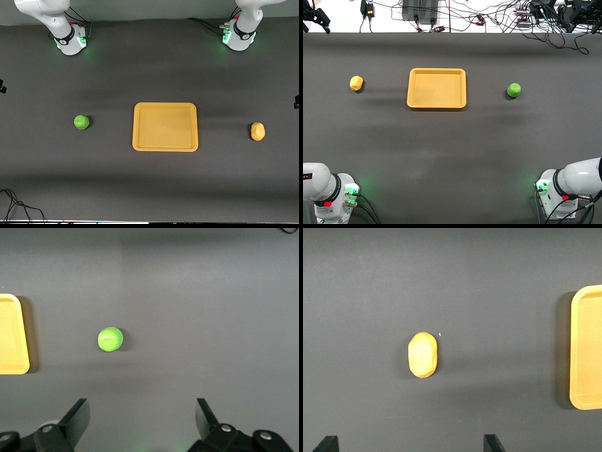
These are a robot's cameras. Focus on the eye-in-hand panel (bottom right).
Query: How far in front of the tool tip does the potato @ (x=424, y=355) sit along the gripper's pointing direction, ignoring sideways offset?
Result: 32.9cm more.
